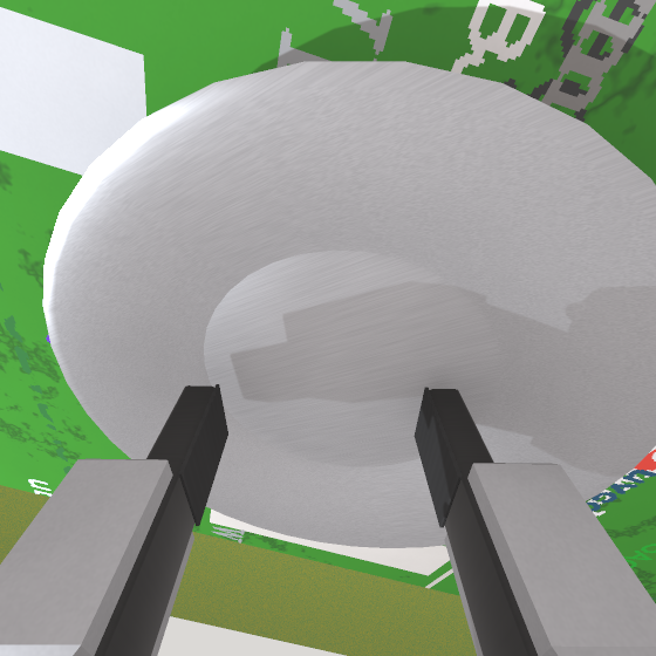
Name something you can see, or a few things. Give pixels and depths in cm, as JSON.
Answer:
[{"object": "plate", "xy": [361, 288], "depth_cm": 9.1}]

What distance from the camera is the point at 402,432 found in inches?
4.92

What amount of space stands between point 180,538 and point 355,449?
7.1 centimetres

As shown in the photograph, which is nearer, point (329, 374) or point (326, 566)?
point (329, 374)

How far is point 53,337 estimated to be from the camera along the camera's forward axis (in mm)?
93

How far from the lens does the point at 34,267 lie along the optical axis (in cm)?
10.5

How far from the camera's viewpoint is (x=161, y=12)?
0.065 m

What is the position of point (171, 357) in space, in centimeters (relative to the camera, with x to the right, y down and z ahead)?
(-5.1, 1.0, 10.9)

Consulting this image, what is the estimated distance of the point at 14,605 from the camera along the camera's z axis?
52 millimetres

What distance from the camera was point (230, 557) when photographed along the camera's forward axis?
2214 millimetres

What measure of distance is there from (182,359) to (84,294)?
3.4 cm

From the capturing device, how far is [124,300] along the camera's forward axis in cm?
9.0

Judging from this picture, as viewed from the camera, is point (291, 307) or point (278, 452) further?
point (278, 452)

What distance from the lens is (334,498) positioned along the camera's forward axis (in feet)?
0.478

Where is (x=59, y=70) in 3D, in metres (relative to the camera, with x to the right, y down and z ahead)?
(-0.058, -0.055, 0.073)

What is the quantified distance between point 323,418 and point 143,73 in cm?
10.9

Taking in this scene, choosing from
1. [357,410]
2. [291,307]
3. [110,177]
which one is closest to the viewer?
[110,177]

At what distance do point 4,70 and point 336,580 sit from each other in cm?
277.5
